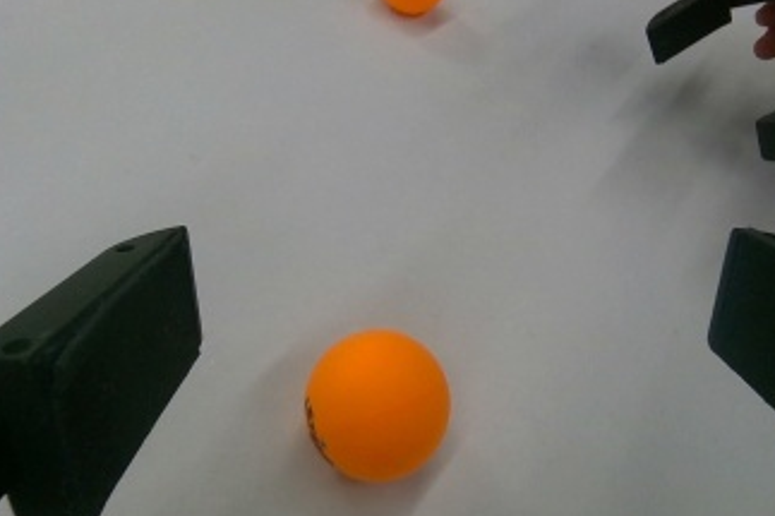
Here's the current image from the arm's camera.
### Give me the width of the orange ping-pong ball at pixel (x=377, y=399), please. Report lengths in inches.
1.5 inches

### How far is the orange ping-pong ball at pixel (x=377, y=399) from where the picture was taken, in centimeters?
13.1 centimeters

